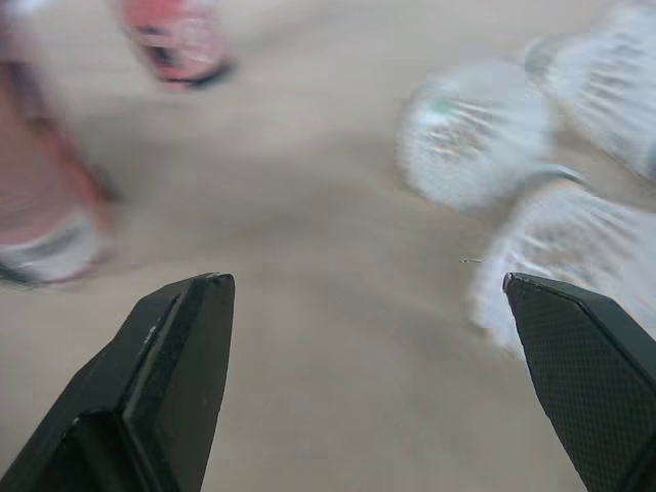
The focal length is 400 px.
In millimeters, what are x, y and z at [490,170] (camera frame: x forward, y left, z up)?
(197, -81, 38)

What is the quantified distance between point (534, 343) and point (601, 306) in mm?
20

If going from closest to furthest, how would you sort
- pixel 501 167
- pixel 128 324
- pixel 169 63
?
pixel 128 324 < pixel 501 167 < pixel 169 63

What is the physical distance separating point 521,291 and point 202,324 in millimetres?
74

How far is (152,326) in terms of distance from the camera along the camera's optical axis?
0.219 feet

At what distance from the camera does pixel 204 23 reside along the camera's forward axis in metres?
0.302

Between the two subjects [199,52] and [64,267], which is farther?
[199,52]

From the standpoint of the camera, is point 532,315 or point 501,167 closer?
point 532,315

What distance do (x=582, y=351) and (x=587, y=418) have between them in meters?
0.012

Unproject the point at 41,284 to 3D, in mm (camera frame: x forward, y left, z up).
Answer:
(215, 155, -20)

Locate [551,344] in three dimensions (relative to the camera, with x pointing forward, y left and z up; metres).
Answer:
(0.082, -0.046, -0.020)

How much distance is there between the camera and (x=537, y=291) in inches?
3.49

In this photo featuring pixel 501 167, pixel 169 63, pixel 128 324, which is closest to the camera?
pixel 128 324

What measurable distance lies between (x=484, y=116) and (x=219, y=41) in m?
0.224

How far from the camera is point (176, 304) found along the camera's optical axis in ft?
0.238

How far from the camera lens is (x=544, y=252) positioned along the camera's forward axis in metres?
0.169

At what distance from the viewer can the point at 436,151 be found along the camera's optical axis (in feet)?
0.673

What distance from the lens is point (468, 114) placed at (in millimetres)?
201

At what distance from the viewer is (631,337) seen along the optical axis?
66mm

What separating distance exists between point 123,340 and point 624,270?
0.588 ft

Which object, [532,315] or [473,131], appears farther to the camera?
[473,131]

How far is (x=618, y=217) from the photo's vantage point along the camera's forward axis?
173 millimetres
